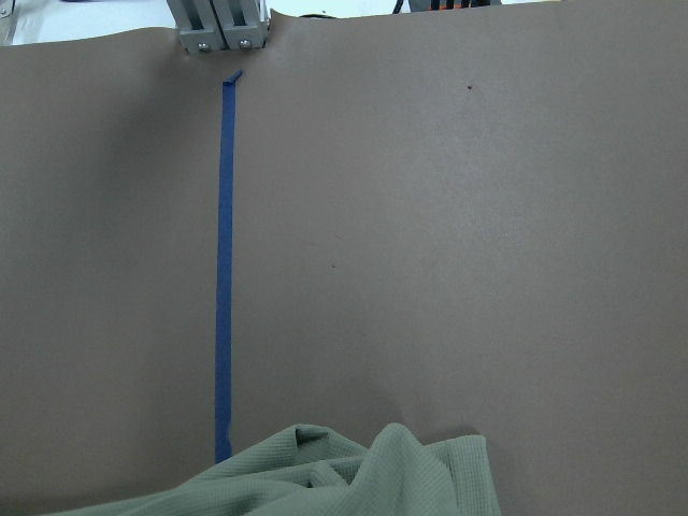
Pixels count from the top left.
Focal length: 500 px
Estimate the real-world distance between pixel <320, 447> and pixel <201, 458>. 71 mm
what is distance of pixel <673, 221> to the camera 337 mm
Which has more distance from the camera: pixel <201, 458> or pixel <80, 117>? pixel <80, 117>
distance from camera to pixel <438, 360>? 311 mm
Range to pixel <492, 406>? 300 mm
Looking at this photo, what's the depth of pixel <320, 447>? 295 mm
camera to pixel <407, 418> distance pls 300 mm
